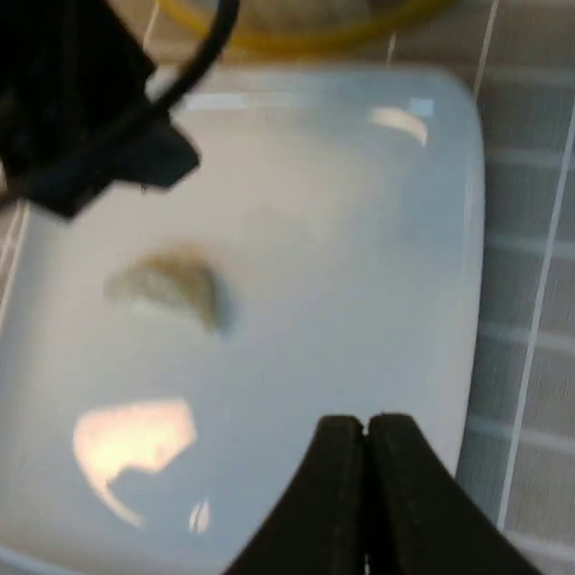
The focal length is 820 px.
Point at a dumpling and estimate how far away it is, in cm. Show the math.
Location: (170, 287)
Edge pixels: (126, 268), (226, 301)
Apparent span = sqrt((226 - 126)**2 + (301 - 268)**2) = 105 px
Physical span ~ 5.5 cm
Distance from the camera = focal length * physical span / apparent span = 820 * 5.5 / 105 = 43.0 cm
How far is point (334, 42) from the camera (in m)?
0.412
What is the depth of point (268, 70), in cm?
40.7
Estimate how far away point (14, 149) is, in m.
0.249
